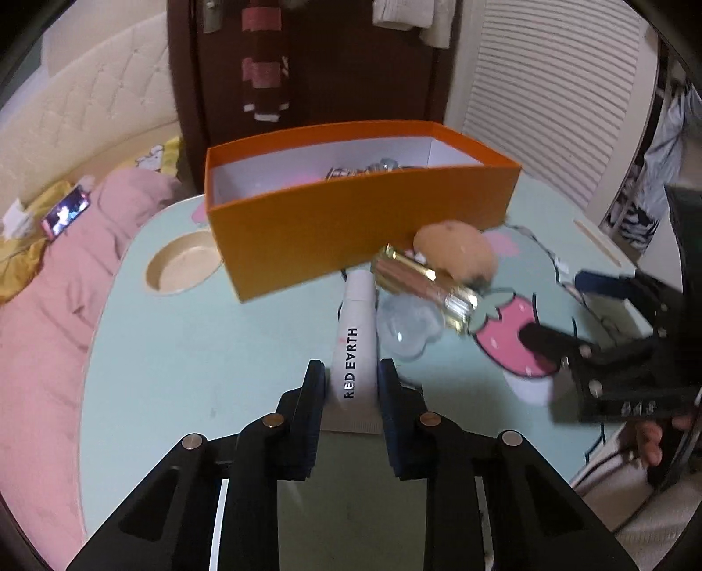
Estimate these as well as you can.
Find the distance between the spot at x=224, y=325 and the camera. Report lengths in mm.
144
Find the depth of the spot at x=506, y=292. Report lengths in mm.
166
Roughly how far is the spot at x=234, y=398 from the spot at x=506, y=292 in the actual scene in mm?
180
